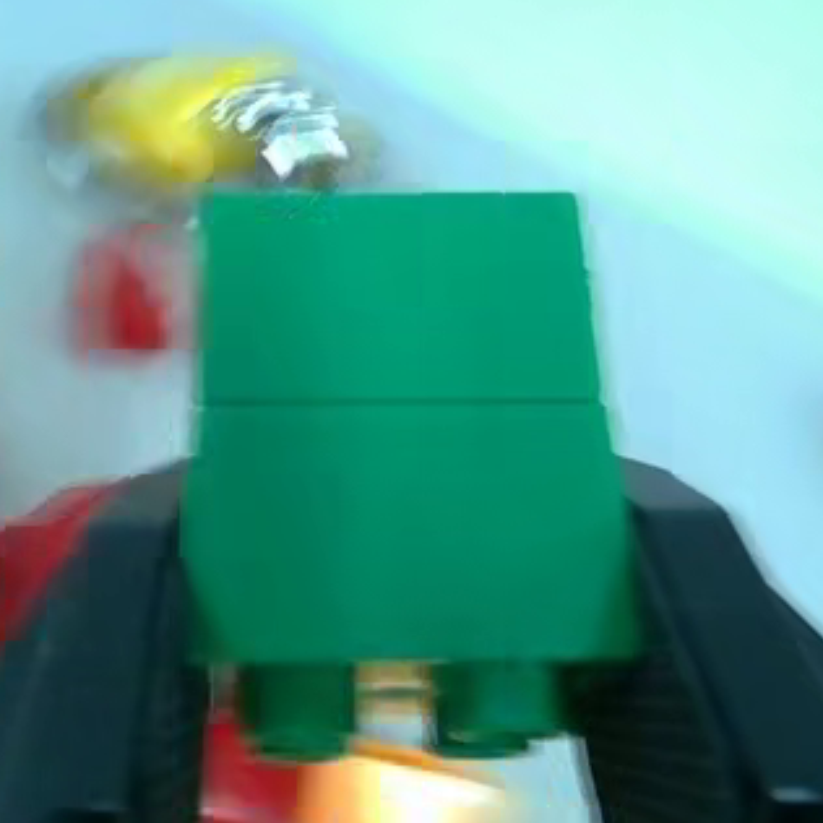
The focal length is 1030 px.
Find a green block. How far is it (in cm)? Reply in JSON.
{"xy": [334, 295], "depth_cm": 8.2}
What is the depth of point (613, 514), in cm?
7.5
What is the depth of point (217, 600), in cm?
7.3
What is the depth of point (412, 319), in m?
0.08
